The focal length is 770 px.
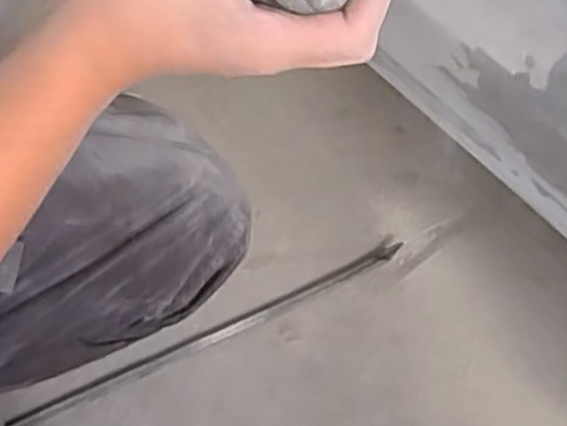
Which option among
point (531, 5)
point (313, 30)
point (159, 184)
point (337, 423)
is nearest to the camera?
point (313, 30)

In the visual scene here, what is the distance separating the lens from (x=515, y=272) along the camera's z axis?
0.753m

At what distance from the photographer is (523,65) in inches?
15.50

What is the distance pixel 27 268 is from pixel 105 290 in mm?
50

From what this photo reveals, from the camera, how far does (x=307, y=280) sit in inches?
29.30

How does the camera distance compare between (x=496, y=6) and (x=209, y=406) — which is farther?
(x=209, y=406)

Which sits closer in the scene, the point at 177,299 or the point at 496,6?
the point at 496,6

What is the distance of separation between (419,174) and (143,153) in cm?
35.4

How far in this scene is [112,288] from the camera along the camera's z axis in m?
0.505

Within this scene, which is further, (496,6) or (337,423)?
(337,423)

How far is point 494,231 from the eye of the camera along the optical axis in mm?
766

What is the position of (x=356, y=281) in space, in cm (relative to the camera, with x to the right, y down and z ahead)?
(7.2, 6.7, 75.1)

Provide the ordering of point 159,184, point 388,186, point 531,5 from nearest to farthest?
point 531,5 < point 159,184 < point 388,186

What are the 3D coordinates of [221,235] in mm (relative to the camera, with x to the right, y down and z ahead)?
(-45, 16, 561)

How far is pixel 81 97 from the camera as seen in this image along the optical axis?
1.083ft

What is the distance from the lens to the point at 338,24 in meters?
0.313

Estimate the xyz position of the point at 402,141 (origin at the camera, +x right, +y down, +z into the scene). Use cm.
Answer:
(12.7, -7.7, 81.0)

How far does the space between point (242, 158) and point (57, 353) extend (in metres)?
0.310

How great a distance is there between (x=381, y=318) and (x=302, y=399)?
108 millimetres

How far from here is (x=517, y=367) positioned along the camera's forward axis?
2.361ft

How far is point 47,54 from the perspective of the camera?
1.070 feet

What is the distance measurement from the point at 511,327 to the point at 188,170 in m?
0.369

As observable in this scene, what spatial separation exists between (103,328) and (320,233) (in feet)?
0.936
